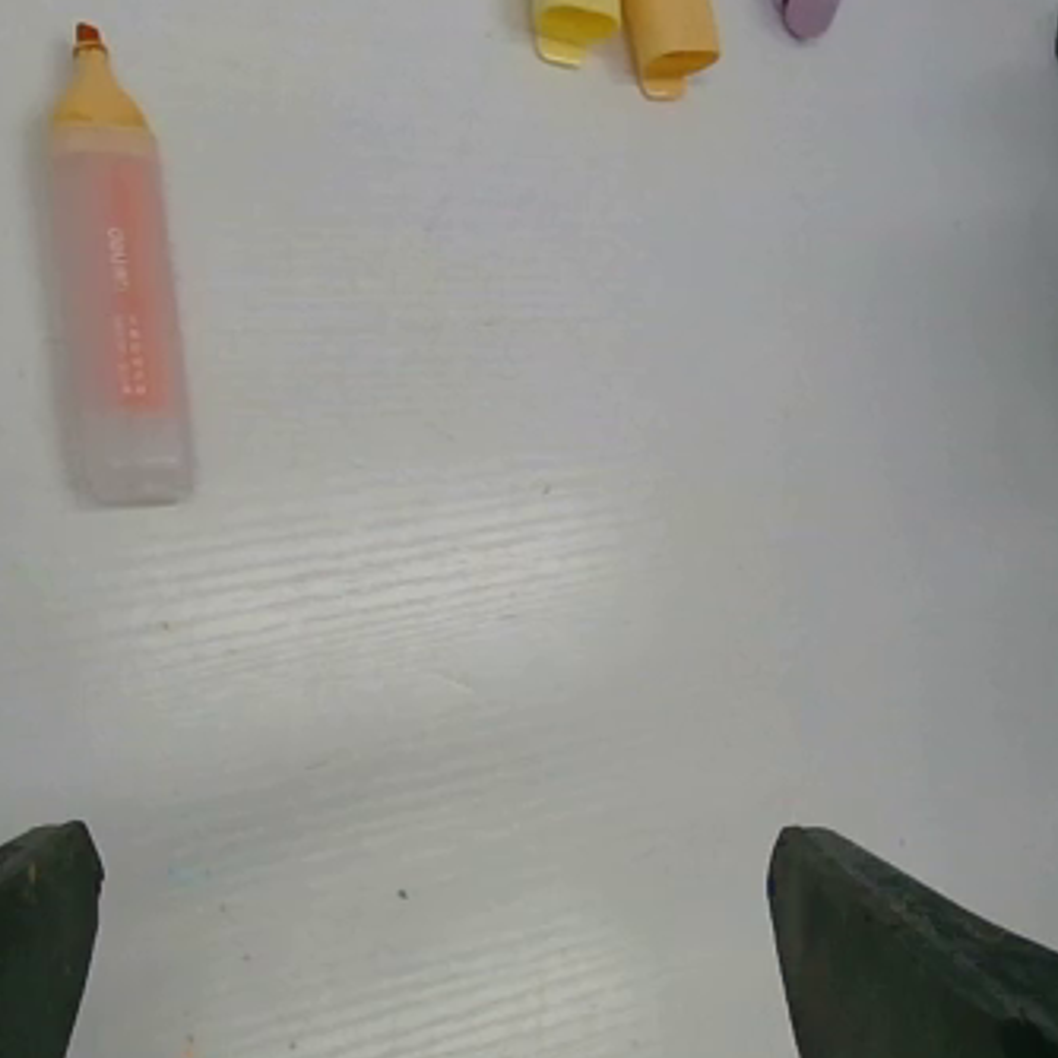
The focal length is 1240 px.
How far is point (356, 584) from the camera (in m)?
0.292
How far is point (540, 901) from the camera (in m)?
0.308
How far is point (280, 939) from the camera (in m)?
0.277
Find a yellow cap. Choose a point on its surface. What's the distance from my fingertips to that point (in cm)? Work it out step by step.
Where the fingertips would meet: at (432, 849), depth ≈ 14.9 cm
Yellow cap: at (673, 30), depth ≈ 32.6 cm
Forward = object depth - fingertip depth = 32.6 - 14.9 = 17.7 cm
Right of the fingertips ≈ 5.7 cm
Down from the fingertips ≈ -19.8 cm
Straight-line distance = √(forward² + right² + down²) = √(17.7² + 5.7² + (-19.8)²) = 27.2 cm
